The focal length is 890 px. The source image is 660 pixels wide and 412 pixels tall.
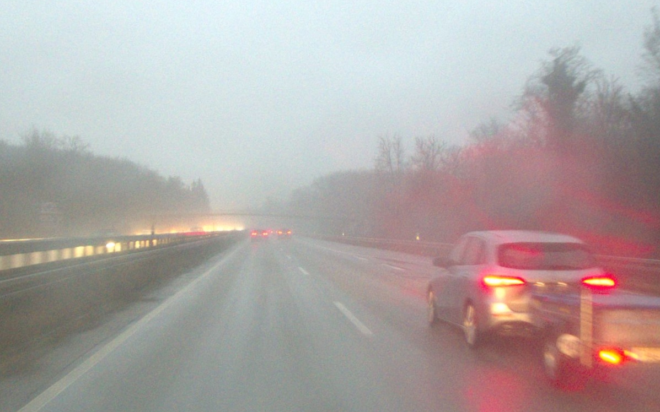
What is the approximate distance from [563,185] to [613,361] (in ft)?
9.88

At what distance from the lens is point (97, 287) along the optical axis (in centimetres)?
1663

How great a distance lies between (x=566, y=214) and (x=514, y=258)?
2.63 ft

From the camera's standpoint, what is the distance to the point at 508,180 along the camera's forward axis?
10309 mm

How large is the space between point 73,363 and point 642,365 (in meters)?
6.02

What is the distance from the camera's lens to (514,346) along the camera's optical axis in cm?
1030

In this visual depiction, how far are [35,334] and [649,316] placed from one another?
689cm

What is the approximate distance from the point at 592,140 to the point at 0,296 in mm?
7721

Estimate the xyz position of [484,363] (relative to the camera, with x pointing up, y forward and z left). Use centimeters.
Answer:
(-174, 1033, -178)

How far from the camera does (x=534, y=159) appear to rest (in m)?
10.4

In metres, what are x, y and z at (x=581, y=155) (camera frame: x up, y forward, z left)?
(0.55, 10.33, -2.86)

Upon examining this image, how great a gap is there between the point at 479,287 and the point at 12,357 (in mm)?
5408

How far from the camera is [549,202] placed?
33.7ft

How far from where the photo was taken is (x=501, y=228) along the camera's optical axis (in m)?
10.3

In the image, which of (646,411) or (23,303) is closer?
(646,411)

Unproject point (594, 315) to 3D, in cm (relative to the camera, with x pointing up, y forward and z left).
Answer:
(-119, 1026, -300)

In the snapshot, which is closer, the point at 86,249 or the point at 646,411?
the point at 646,411

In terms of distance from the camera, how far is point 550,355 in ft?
33.3

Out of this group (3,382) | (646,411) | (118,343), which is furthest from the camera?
(118,343)

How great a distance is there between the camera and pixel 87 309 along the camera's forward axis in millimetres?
14845

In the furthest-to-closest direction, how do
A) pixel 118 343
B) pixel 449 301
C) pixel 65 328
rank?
pixel 449 301, pixel 65 328, pixel 118 343

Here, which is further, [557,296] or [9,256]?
[9,256]

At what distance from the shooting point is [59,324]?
41.6 ft
